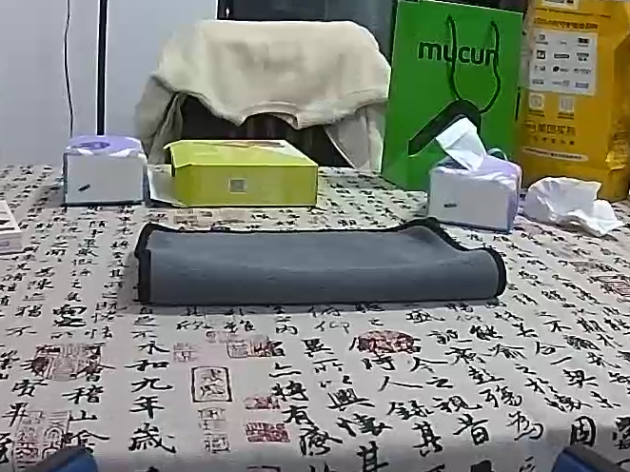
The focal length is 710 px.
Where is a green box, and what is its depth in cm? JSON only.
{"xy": [454, 53], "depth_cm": 95.9}
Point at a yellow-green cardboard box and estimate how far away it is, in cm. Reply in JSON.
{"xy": [211, 173], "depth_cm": 82.2}
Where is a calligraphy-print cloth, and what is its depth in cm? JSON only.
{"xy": [295, 465], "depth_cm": 35.7}
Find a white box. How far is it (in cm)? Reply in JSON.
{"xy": [100, 168], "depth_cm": 80.0}
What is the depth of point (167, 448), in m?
0.347
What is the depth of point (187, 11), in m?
2.163
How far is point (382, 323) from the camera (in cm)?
52.6
